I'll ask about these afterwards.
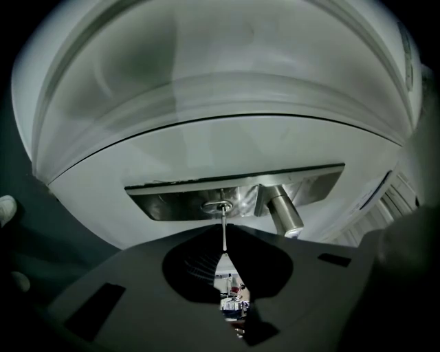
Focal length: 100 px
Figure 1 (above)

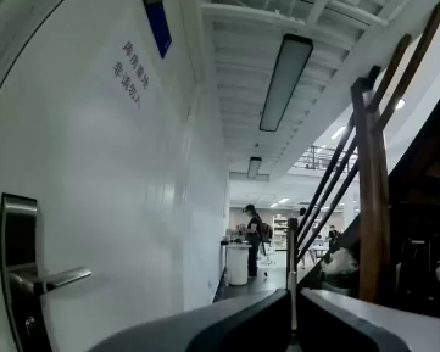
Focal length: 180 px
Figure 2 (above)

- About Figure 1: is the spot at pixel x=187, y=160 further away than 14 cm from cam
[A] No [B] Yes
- A
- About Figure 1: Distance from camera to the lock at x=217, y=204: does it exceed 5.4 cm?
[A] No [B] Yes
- B
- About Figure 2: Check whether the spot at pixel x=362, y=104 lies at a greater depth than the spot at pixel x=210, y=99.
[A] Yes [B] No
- B
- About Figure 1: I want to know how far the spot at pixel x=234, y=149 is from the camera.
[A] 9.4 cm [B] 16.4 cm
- A
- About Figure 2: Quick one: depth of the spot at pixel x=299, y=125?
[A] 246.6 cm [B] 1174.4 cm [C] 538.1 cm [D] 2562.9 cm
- A
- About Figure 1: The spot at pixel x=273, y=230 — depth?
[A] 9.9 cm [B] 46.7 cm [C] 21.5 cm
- C
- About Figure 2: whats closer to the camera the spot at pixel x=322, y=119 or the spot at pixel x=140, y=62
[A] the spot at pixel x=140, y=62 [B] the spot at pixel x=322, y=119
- A
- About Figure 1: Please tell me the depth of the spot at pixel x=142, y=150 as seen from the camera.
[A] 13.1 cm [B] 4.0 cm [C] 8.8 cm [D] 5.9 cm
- C
